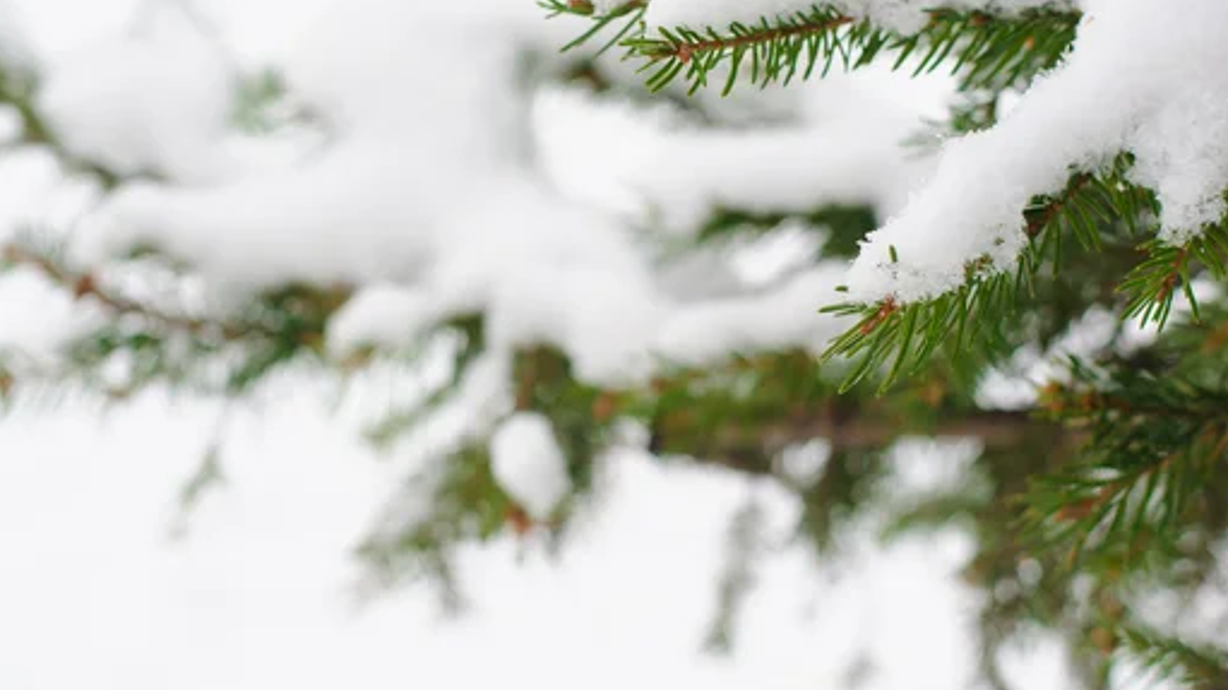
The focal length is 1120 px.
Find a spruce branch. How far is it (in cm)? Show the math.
Position in the image: (832, 44)
Endpoints: (544, 6), (1068, 49)
Apparent size = √((1068 − 544)² + (49 − 6)²) = 526 px
Physical size ≈ 14.0 cm
Depth = focal length × physical size / apparent size = 1120 × 14.0 / 526 = 29.8 cm
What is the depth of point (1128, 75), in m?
0.261
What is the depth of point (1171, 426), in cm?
34.3
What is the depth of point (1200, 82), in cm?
26.0
